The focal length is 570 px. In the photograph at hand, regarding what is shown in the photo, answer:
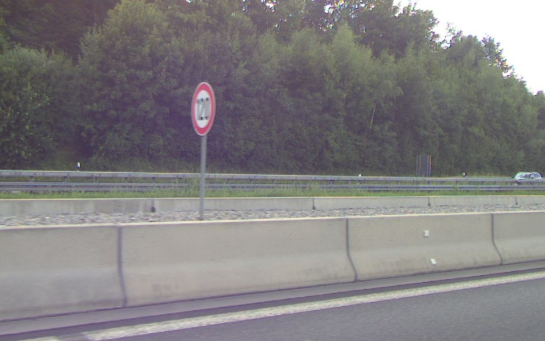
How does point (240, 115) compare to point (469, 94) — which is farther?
point (469, 94)

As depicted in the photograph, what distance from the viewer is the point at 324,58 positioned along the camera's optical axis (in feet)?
171

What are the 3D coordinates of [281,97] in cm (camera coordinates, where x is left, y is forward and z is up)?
(-65, 4924, 594)

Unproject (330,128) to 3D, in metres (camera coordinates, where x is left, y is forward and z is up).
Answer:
(-5.02, 52.83, 3.58)

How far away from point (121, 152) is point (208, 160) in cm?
770

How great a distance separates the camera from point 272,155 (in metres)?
50.7

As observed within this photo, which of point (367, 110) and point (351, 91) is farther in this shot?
point (367, 110)

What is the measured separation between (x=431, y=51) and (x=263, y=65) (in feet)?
108

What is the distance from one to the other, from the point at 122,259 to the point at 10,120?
32730 mm

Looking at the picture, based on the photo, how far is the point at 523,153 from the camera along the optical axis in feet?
260

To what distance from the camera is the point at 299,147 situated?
171 feet

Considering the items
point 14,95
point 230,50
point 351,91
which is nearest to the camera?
point 14,95

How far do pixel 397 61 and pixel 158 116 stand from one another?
95.4 feet

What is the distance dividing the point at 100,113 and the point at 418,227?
3499 cm

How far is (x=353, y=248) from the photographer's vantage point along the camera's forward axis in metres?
8.47

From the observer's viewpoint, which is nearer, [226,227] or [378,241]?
[226,227]

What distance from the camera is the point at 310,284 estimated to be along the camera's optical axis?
299 inches

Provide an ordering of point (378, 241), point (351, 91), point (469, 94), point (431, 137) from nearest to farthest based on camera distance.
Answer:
point (378, 241) < point (351, 91) < point (431, 137) < point (469, 94)

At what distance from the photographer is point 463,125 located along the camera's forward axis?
69.9 metres

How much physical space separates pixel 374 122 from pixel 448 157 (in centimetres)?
1278

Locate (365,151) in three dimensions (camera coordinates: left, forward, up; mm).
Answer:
(-8962, 58685, 1814)

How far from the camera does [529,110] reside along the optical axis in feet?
261

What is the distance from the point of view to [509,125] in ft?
252
